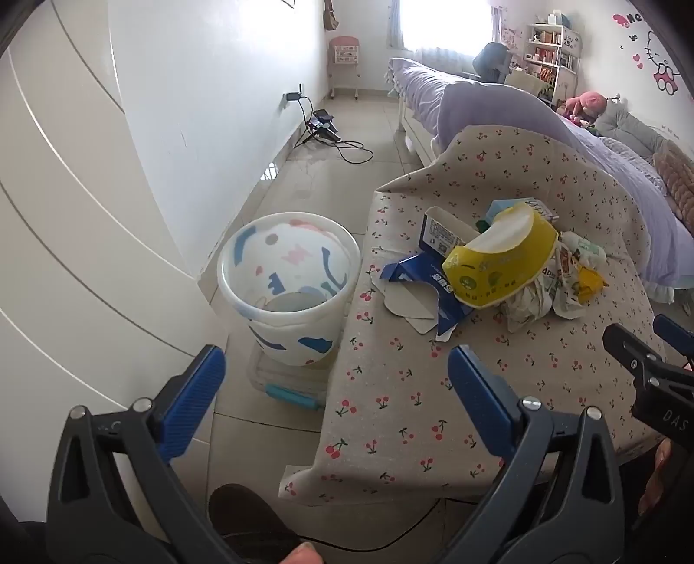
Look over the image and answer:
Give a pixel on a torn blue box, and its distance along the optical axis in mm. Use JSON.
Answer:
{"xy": [430, 279], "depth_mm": 263}

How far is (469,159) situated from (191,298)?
0.514m

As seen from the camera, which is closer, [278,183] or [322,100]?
[278,183]

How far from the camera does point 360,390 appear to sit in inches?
8.26

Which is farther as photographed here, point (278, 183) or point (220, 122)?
point (278, 183)

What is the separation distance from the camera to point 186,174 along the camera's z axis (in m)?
0.519

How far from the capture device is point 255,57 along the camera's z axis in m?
0.716

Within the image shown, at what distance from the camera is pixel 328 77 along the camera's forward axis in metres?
2.318

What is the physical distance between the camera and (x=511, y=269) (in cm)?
19.5

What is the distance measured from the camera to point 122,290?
9.88 inches

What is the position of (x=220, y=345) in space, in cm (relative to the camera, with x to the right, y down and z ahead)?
(-25.3, 15.9, 53.1)

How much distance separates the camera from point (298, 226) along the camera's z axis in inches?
15.91

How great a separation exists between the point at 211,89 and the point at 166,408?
76.3cm

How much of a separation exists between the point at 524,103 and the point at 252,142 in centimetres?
85.5

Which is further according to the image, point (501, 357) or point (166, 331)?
point (166, 331)

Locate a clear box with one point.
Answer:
[286, 382]

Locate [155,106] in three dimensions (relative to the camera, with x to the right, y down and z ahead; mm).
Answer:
(-356, -328, 358)

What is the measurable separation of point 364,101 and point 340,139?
138.8 cm

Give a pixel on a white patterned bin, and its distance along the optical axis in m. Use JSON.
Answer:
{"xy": [288, 282], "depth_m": 0.491}

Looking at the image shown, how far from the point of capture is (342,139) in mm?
1456
